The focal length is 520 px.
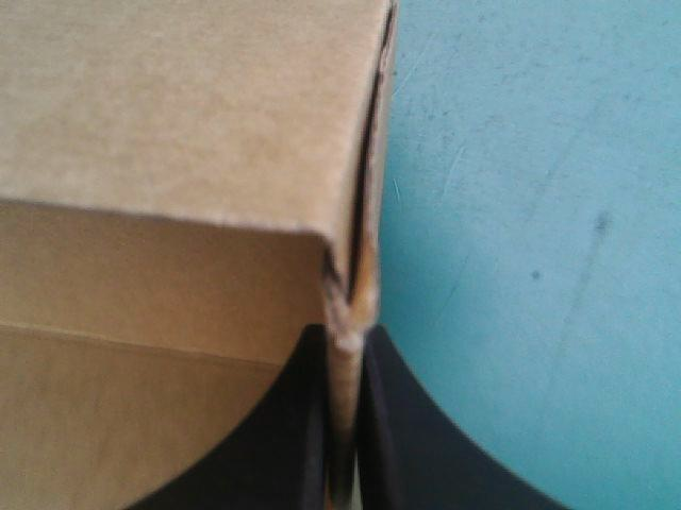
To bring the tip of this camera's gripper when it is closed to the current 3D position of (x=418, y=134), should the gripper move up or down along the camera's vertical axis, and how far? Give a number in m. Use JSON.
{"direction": "up", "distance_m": 0.076}

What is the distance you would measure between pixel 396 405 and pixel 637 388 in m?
0.197

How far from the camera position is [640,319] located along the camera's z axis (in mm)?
234

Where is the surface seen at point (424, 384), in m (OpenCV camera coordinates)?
(0.039, 0.071, 0.244)

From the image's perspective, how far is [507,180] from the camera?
0.239m

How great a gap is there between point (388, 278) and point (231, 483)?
0.606 feet

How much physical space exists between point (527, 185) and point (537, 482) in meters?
0.135

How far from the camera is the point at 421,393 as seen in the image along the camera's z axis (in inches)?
3.67

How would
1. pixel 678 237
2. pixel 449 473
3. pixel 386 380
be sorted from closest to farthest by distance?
pixel 449 473
pixel 386 380
pixel 678 237

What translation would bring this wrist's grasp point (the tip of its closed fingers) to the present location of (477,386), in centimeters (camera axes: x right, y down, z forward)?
(6.2, 3.9, 11.9)

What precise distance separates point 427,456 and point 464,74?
201 millimetres

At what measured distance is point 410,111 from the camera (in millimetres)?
242

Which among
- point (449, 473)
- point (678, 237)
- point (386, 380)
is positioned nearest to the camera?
point (449, 473)

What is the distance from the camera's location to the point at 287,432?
0.256ft

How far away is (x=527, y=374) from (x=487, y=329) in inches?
1.03

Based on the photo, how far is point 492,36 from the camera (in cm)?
23.8

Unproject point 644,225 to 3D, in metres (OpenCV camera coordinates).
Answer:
(0.134, -0.002, 0.233)

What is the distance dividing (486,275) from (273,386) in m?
0.168

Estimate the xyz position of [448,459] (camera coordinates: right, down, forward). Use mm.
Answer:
(15, 31, 71)

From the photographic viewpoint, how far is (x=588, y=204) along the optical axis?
235 millimetres

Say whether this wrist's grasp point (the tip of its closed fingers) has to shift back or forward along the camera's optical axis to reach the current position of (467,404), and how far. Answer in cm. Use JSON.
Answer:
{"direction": "forward", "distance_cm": 12.0}

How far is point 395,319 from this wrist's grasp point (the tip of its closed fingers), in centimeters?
12.6

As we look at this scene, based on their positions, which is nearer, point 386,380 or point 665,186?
point 386,380

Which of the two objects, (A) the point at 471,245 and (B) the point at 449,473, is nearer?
(B) the point at 449,473

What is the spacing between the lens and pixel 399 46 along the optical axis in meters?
0.243

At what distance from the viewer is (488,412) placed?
241 mm

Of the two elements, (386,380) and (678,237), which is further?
(678,237)
